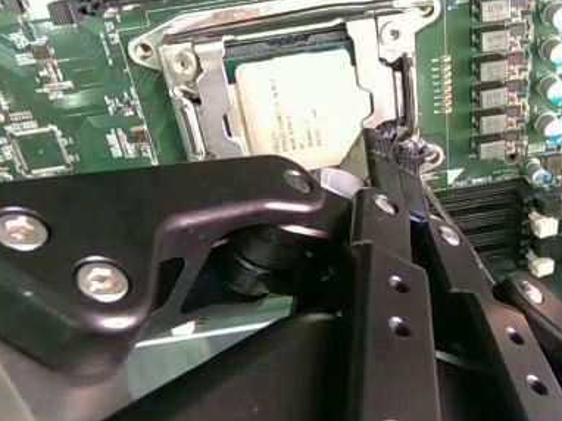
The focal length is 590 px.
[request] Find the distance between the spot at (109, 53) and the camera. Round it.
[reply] 0.19m
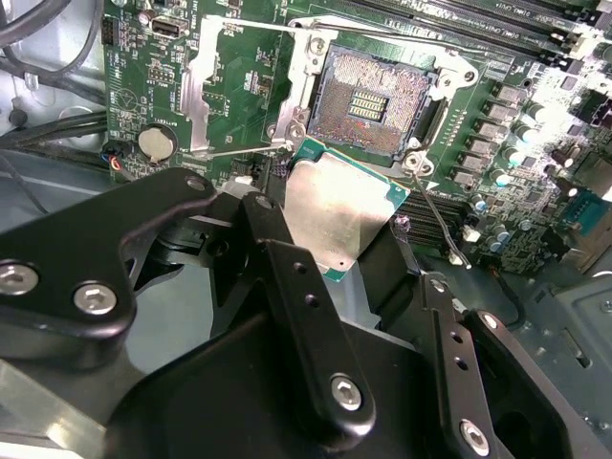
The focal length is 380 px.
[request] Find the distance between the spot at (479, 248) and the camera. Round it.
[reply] 0.26m
